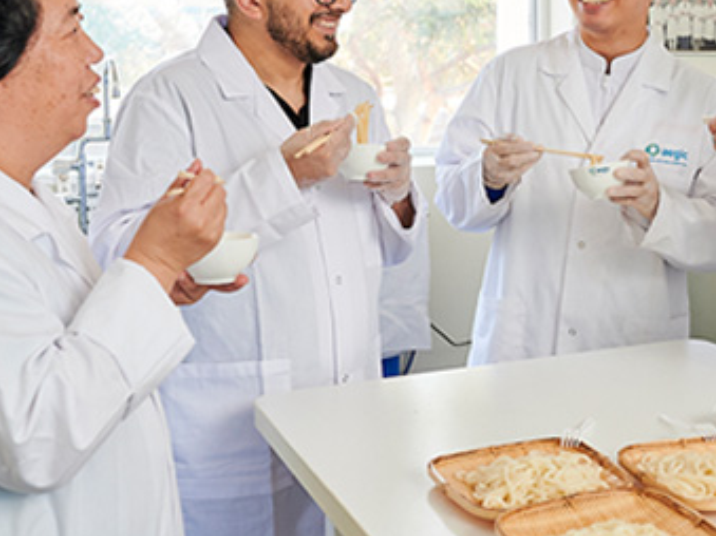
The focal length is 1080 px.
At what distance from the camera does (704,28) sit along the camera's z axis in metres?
4.43

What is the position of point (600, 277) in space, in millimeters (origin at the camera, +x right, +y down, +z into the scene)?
(592, 25, 2565)

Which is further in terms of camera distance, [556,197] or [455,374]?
[556,197]

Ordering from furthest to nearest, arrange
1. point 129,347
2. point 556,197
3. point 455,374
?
point 556,197
point 455,374
point 129,347

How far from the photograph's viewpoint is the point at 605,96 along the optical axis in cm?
271

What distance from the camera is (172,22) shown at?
4157mm

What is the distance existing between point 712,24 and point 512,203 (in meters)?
2.30

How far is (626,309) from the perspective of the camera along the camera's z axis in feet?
8.39

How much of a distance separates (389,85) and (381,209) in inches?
81.3

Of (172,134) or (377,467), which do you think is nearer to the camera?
(377,467)

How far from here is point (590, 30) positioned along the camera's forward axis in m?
2.70

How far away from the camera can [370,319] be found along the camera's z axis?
7.91 feet

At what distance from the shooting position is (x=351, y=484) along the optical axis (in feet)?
4.91

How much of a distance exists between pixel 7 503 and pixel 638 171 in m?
1.36

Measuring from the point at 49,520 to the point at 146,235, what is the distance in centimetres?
38

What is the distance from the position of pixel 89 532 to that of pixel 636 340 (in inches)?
58.4

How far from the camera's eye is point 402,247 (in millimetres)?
2536

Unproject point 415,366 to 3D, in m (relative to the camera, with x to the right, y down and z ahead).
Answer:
(0.25, 0.41, 4.53)

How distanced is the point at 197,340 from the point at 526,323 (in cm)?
83

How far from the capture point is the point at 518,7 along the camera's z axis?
4.57 meters

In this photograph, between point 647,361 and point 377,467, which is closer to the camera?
point 377,467

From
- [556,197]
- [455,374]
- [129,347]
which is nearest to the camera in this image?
[129,347]

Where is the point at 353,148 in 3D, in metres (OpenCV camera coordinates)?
(0.00, -0.24, 2.15)
